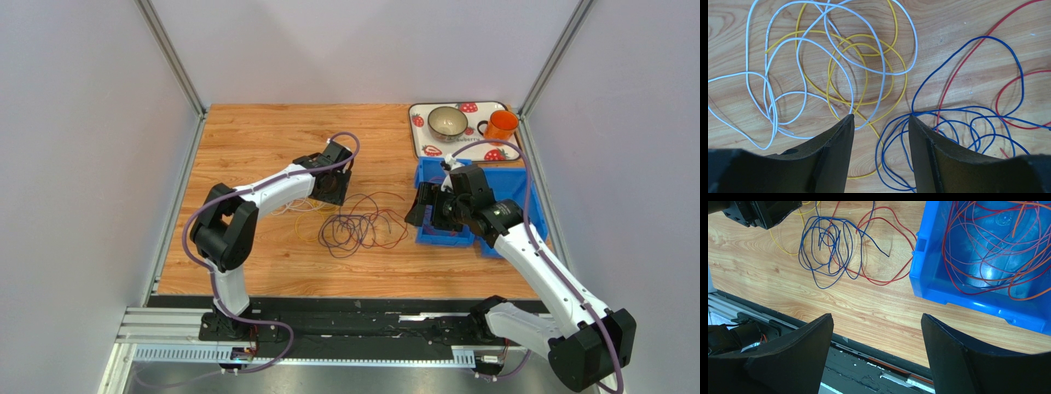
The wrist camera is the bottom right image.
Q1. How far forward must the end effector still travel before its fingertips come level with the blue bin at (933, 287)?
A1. 72 millimetres

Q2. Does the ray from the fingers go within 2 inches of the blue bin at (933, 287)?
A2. no

